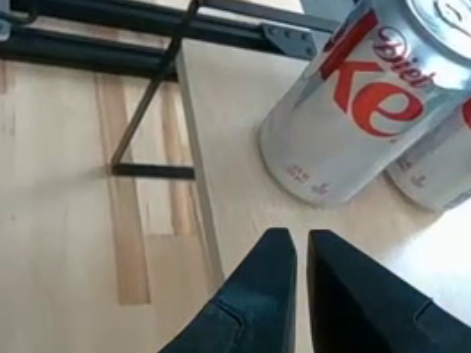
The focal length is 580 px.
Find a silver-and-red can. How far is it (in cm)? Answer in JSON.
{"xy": [396, 68], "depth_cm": 24.3}
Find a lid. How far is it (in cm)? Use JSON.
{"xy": [445, 4], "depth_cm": 25.0}
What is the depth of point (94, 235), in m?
0.409
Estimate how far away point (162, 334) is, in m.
0.392
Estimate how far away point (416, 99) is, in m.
0.250
